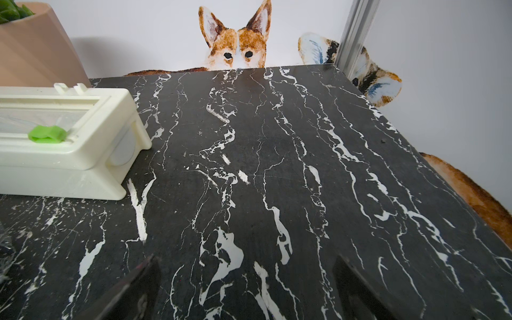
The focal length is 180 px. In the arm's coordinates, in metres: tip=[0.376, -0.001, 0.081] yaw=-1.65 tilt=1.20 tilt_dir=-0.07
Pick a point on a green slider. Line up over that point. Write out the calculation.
Green slider: at (43, 135)
Going straight down, the gripper lands at: (249, 290)
Offset right in the picture ≈ -0.154 m
Offset up in the picture ≈ 0.076 m
Picture right, in the arm's axes = (cos(yaw), sin(yaw)) = (cos(-1.65), sin(-1.65)) = (-0.079, -0.997)
Picture up, in the arm's axes = (-sin(yaw), cos(yaw)) = (0.997, -0.079)
Move = offset right × picture right + offset up × picture up = -0.154 × (-0.079, -0.997) + 0.076 × (0.997, -0.079) = (0.088, 0.148) m
New position = tip + move = (0.376, -0.001) + (0.088, 0.148) = (0.464, 0.147) m
Length of the move = √(0.088² + 0.148²) = 0.172 m
Lined up to begin with (within 0.02 m)? 0.172 ≥ 0.02, so no
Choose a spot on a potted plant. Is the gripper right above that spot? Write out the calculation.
Potted plant: at (40, 61)
Going straight down, the gripper lands at: (249, 290)
Offset right in the picture ≈ -0.261 m
Offset up in the picture ≈ 0.206 m
Picture right, in the arm's axes = (cos(yaw), sin(yaw)) = (cos(-1.65), sin(-1.65)) = (-0.079, -0.997)
Picture up, in the arm's axes = (-sin(yaw), cos(yaw)) = (0.997, -0.079)
Move = offset right × picture right + offset up × picture up = -0.261 × (-0.079, -0.997) + 0.206 × (0.997, -0.079) = (0.226, 0.244) m
New position = tip + move = (0.376, -0.001) + (0.226, 0.244) = (0.602, 0.243) m
Length of the move = √(0.226² + 0.244²) = 0.333 m
Lined up (within 0.02 m)? 0.333 ≥ 0.02, so no
